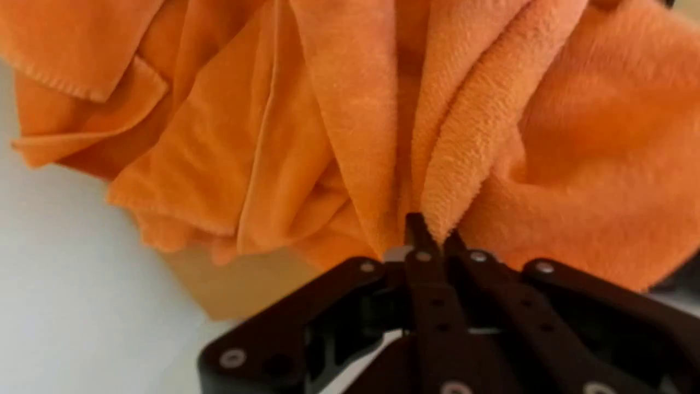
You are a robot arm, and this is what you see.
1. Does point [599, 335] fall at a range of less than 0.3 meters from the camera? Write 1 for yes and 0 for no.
1
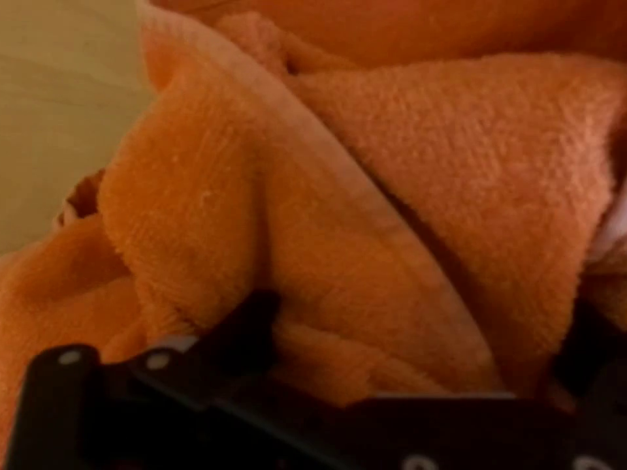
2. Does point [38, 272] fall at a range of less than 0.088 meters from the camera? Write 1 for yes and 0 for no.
0
